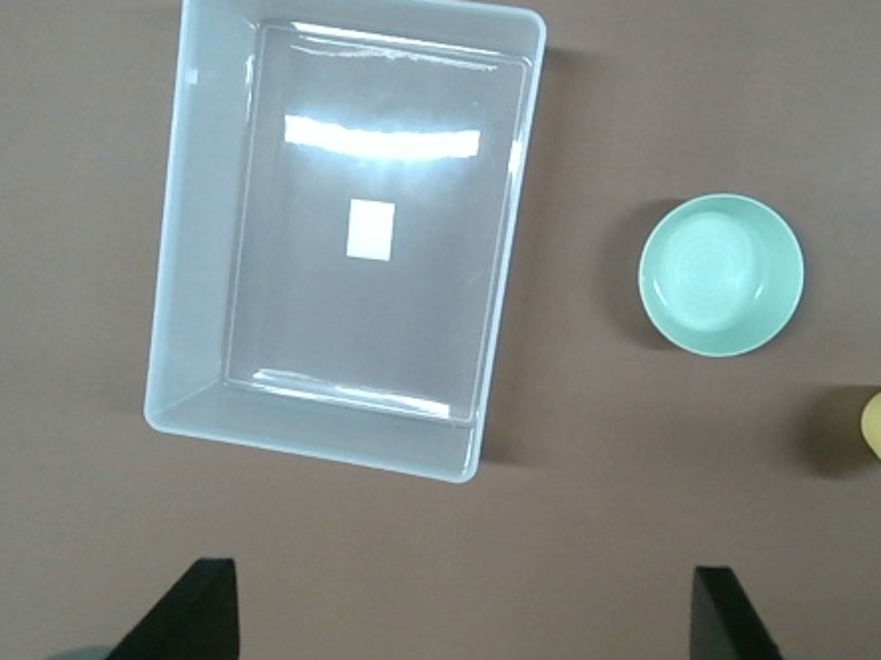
**Does the bowl at <722, 264> fit in 6.8 centimetres of space side to side?**
no

**i need the depth for the bowl at <722, 264>**
The depth is 60.8 centimetres.

**How far does the camera sit from the white sticker at <369, 218>?**
The white sticker at <369, 218> sits about 61.9 centimetres away.

